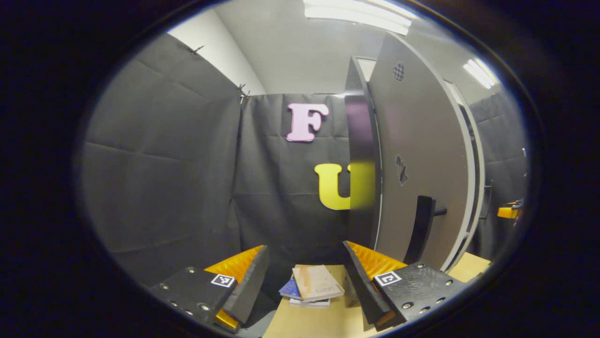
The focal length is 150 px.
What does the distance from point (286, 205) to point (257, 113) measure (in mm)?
765

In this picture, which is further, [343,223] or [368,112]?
[343,223]

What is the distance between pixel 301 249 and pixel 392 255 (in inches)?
29.58

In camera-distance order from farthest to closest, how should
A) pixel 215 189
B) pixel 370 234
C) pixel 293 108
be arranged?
pixel 293 108, pixel 215 189, pixel 370 234

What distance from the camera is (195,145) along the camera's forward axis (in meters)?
0.585

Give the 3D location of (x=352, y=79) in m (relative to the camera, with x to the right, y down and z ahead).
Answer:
(0.201, -0.395, 0.450)

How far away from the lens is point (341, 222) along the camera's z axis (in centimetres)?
86.3

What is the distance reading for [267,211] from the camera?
0.897m

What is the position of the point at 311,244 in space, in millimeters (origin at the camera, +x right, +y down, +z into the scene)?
(72, 548, 859)

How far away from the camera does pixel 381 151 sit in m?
0.362

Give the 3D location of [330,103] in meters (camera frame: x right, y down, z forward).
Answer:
(0.230, -0.569, 0.999)

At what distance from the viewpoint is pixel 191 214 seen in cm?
51.8

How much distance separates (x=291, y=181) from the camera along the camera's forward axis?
3.049 ft

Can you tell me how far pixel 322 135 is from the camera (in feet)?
3.160

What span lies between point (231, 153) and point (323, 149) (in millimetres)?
596

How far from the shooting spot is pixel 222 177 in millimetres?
783

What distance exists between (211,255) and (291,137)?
95.0 cm

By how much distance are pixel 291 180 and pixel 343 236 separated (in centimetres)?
53.5

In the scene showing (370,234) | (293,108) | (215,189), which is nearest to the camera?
(370,234)

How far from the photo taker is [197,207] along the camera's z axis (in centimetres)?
55.9

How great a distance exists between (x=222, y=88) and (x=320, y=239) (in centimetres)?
128.5

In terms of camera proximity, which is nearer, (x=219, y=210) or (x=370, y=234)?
(x=370, y=234)
